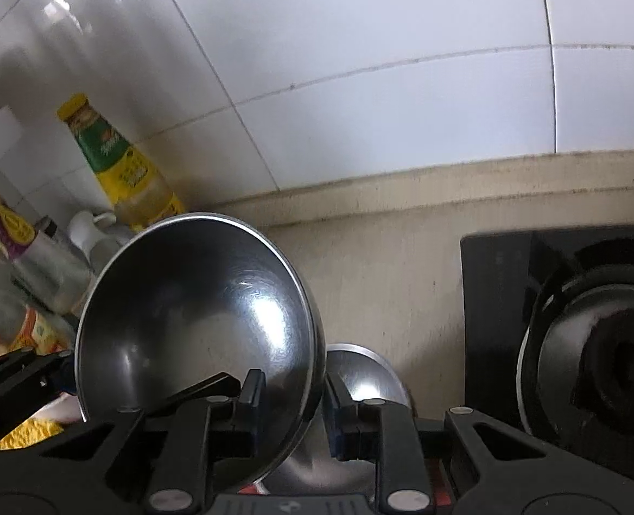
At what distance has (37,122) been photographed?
0.44 meters

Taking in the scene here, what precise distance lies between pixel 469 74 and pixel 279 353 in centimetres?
31.9

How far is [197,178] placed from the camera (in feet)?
1.61

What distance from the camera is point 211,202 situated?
51.8 centimetres

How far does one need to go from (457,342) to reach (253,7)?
0.35m

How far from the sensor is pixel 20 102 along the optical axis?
41.3 cm

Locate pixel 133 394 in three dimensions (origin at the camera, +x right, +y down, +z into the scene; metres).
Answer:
(-0.080, 0.059, 0.157)

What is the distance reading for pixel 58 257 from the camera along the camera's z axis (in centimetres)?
34.1

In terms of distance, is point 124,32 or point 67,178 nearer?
point 124,32

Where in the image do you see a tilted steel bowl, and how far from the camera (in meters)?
[198,322], 0.172 meters

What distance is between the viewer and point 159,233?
0.15 m

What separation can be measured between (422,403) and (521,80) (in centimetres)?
30.5

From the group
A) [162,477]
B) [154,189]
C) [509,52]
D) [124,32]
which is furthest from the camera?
[154,189]

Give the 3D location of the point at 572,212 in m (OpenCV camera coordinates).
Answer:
(0.271, -0.052, 0.370)

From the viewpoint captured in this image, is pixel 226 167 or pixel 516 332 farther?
pixel 226 167

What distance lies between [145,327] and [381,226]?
326mm

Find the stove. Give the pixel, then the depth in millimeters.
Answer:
(612, 360), 234 millimeters

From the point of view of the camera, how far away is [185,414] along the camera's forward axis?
83mm

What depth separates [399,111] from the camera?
381 millimetres
